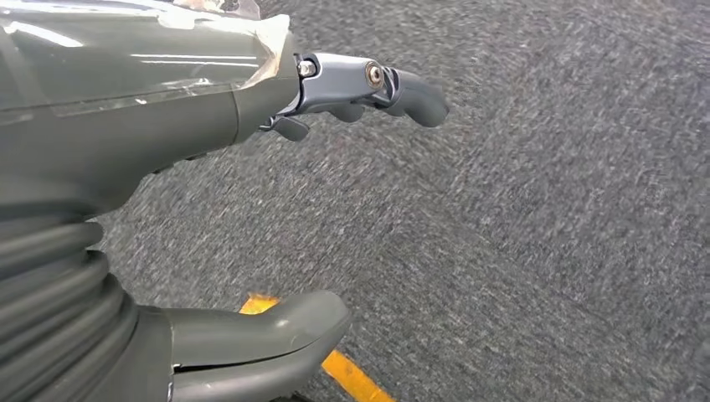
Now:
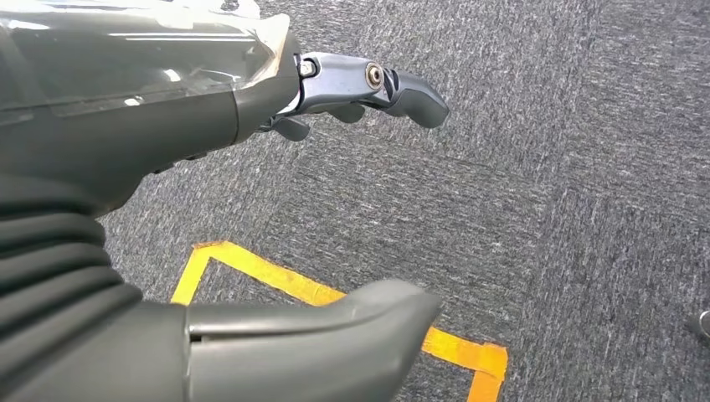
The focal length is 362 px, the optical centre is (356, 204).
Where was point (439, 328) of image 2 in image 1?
hidden
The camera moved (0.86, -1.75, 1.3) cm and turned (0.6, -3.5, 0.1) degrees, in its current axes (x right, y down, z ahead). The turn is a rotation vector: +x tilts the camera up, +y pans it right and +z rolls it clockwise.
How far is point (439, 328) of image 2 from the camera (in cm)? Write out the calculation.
Same point in image 1: hidden, so can't triangulate
Depth by eye ≈ 60.6 cm
